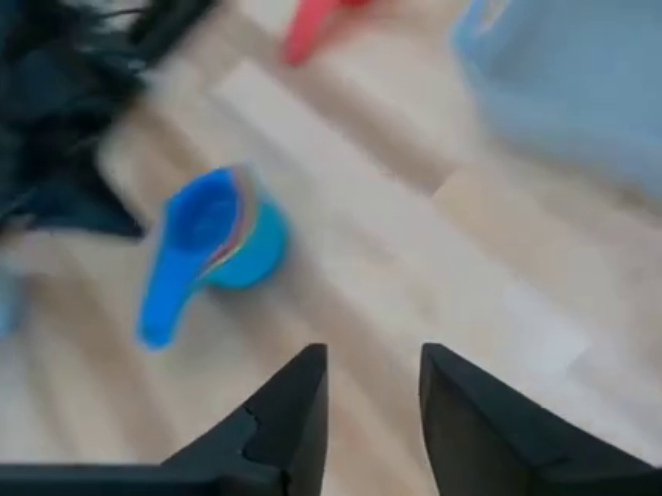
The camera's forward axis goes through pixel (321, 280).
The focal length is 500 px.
**I'm trying to figure out where the blue measuring cup is compared to the tips of the gripper fingers. Can you give me x, y, z in m? The axes follow the camera: x right, y down, z forward.**
(-0.083, -0.045, 0.245)

